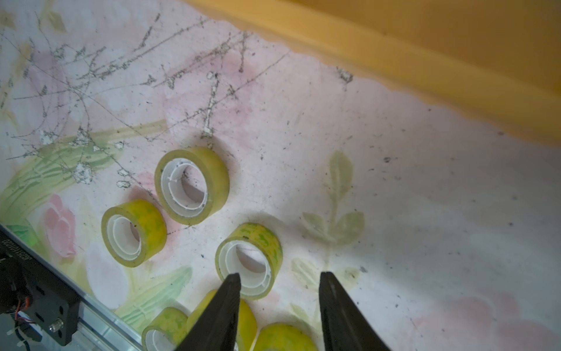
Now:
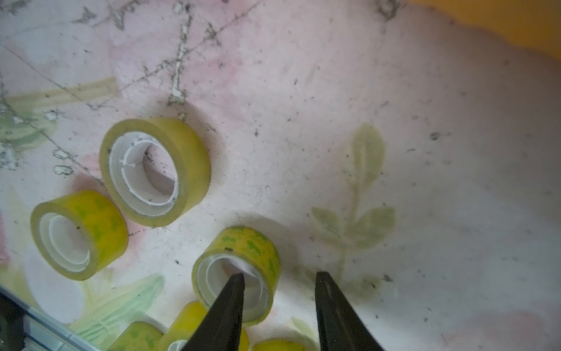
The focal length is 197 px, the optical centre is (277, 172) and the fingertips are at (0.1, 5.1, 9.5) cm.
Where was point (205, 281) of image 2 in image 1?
[226, 266]
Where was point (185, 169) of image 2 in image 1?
[212, 183]
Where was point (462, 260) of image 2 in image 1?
[418, 254]
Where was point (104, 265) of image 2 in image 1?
[148, 256]
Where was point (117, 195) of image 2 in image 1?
[164, 202]
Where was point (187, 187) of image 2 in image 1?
[213, 196]
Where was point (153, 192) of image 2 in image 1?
[188, 200]
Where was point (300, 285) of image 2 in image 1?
[296, 275]
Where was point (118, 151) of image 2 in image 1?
[167, 171]
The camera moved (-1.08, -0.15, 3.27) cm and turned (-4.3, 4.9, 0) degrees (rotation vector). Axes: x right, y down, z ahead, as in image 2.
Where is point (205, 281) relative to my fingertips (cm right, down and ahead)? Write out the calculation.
In image 1: (226, 266)
Lens distortion: small
Without the rotation = (226, 266) rotated by (4.3, -4.9, 0) degrees = (210, 251)
Parallax in y = 251 - 281 = -30 px
Pixels from centre = 251 - 172 = 79 px
Depth = (focal length × move down - pixels from centre × move ahead) / parallax = (197 × (-0.15) - 79 × 3.27) / (-30) = (-29.55 - 258.33) / (-30) = -287.88 / (-30) = 9.6 cm
Right of the camera ≈ -3.5 cm
Down from the camera ≈ 5.0 cm
From the fingertips = (right, down, depth) - fingertips = (-3.5, 5.0, 9.6) - (0.1, 5.1, 9.5) = (-3.6, -0.1, 0.1) cm
Would the fingertips close on that exact spot? maybe
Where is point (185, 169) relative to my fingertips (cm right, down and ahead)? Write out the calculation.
In image 1: (212, 183)
Lens distortion: small
Without the rotation = (212, 183) rotated by (4.3, -4.9, 0) degrees = (193, 168)
Parallax in x = 193 - 185 = 8 px, too small to triangulate
Estimated depth ≈ 8.3 cm
Right of the camera = (x - centre x) × depth / focal length = (185 - 277) × 8.3 / 197 = -3.9 cm
Down from the camera = (y - centre y) × depth / focal length = (169 - 172) × 8.3 / 197 = -0.1 cm
From the fingertips = (right, down, depth) - fingertips = (-3.9, -0.1, 8.3) - (0.1, 5.1, 9.5) = (-4.0, -5.2, -1.2) cm
Would the fingertips close on that exact spot? no
